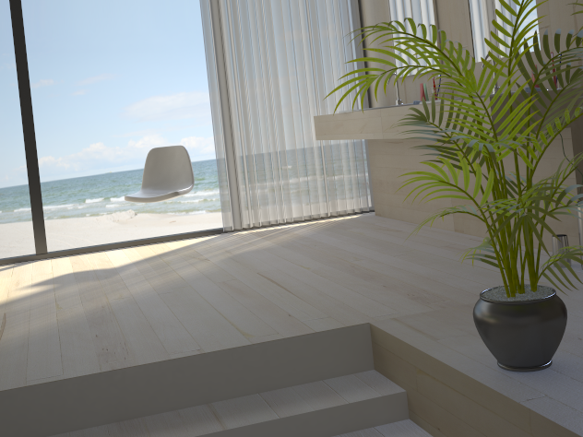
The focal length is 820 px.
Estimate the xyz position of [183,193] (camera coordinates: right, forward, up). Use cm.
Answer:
(-68, 516, 16)

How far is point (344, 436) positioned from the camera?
2.72 meters

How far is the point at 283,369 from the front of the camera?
295 centimetres

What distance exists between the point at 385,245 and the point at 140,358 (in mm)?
2099

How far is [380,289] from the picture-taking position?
355 cm

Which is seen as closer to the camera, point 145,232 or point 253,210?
point 253,210

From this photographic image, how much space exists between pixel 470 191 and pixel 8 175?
482 inches

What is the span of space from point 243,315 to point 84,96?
12939 mm

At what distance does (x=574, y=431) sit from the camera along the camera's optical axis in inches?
74.9

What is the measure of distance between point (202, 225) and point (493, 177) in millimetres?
13920

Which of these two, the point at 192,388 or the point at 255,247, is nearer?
the point at 192,388

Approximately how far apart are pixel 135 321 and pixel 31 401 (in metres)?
0.79

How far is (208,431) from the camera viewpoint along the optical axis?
2.63m

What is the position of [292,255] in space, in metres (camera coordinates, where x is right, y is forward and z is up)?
(0.01, 4.66, -0.21)

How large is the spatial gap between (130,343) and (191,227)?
42.8 ft

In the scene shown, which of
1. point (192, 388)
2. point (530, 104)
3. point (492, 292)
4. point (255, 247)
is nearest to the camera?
point (530, 104)

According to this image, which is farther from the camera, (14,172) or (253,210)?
(14,172)

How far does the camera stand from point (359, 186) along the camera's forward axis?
20.1ft

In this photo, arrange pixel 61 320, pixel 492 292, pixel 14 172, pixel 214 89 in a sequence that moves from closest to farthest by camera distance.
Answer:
pixel 492 292 → pixel 61 320 → pixel 214 89 → pixel 14 172

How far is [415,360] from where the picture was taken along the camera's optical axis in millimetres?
2686

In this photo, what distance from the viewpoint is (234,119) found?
18.9 ft

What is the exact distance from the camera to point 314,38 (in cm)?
591

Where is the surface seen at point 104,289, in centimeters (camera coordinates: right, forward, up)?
(-95, 423, -36)
